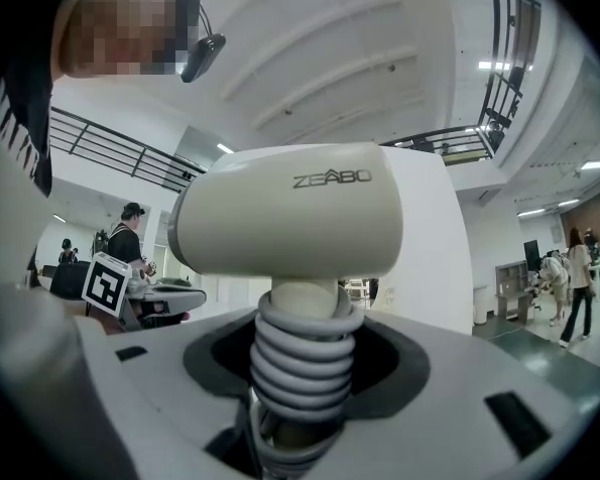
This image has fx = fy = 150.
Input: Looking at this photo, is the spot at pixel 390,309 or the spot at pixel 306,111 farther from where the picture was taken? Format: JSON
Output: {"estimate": "spot at pixel 306,111"}
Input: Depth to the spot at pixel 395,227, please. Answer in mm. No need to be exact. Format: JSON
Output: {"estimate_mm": 62}
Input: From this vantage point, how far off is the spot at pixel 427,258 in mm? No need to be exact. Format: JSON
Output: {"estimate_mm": 751}
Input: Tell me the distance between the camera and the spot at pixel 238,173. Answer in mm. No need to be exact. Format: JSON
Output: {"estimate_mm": 81}
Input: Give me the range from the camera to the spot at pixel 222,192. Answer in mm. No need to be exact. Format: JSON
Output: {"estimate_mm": 79}
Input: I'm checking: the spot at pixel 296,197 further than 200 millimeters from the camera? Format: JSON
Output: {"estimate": false}
